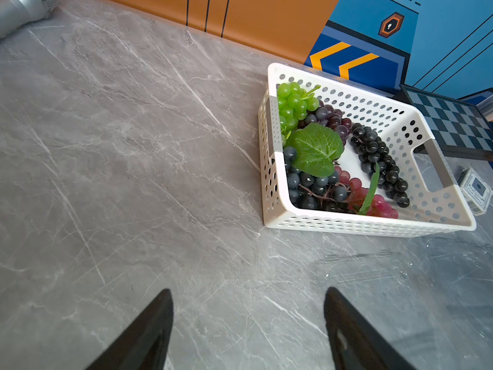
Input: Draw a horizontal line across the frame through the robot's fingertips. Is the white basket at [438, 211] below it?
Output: no
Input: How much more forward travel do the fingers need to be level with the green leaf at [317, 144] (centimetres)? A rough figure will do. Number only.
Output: 20
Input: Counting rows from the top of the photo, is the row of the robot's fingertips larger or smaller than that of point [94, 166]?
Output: larger
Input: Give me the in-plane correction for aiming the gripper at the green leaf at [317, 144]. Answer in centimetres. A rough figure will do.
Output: right 9, up 1
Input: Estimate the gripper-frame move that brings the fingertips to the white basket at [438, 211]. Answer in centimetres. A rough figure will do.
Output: right 29, down 9, forward 20
